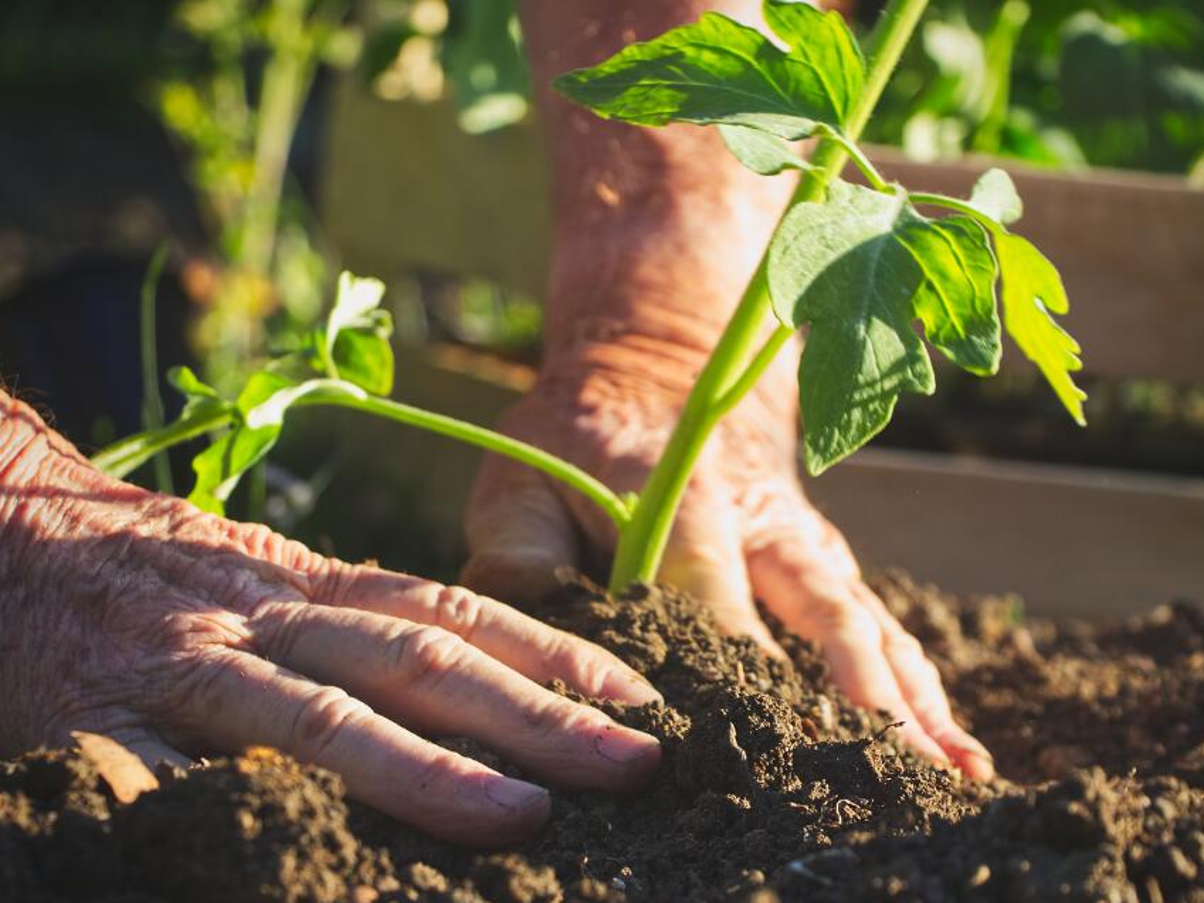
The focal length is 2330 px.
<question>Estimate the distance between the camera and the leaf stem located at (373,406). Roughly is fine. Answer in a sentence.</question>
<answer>The leaf stem located at (373,406) sits 65 centimetres from the camera.</answer>
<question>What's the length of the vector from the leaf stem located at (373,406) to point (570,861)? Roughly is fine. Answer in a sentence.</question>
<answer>The leaf stem located at (373,406) and point (570,861) sit about 16 centimetres from each other.</answer>
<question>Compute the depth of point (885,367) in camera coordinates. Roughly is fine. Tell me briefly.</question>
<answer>Point (885,367) lies at roughly 57 centimetres from the camera.</answer>
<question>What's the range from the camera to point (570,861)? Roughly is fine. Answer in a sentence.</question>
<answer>From the viewpoint of this photo, point (570,861) is 57 centimetres away.</answer>
